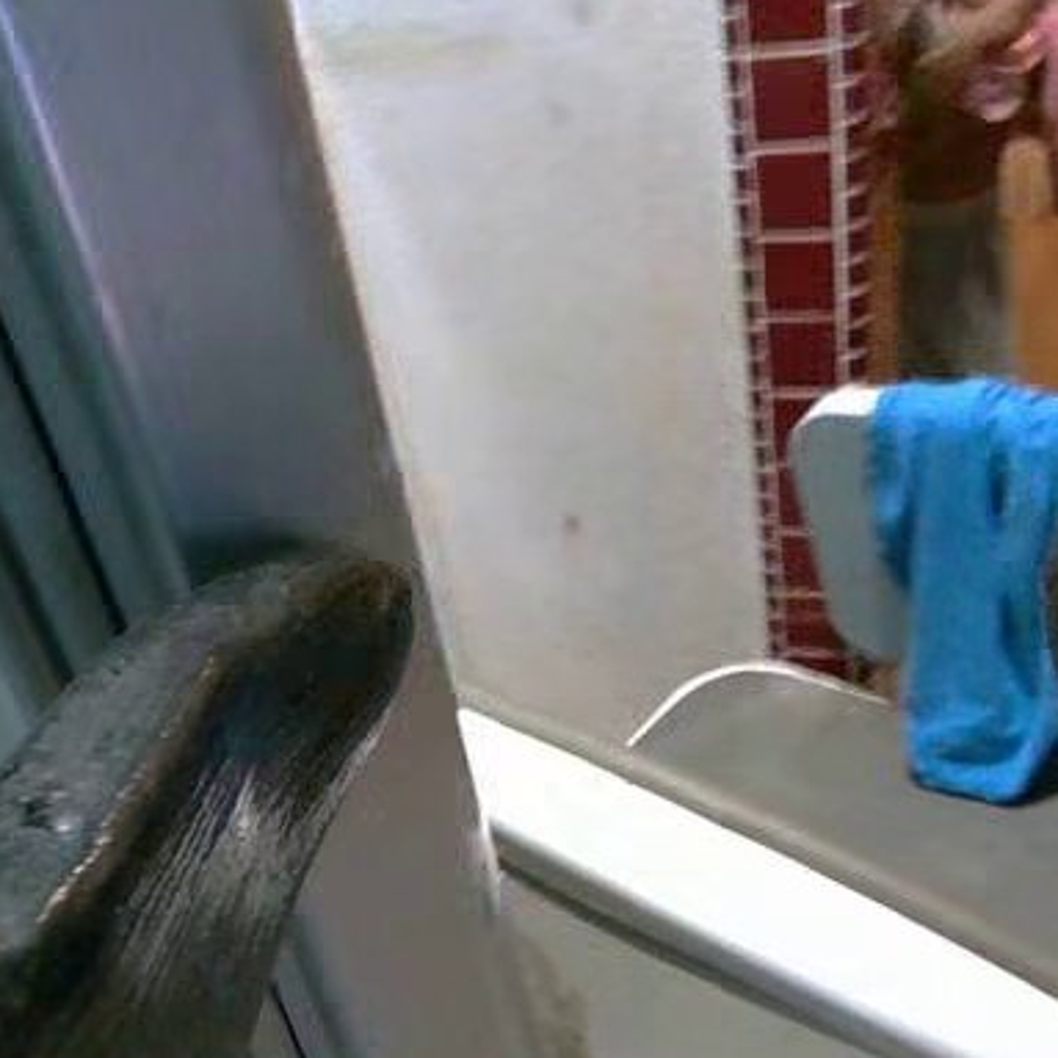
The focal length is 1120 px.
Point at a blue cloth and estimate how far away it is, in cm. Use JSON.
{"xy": [993, 575], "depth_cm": 58.4}
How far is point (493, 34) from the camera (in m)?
0.667
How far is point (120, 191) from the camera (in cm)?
8.4
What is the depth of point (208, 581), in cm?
8.5
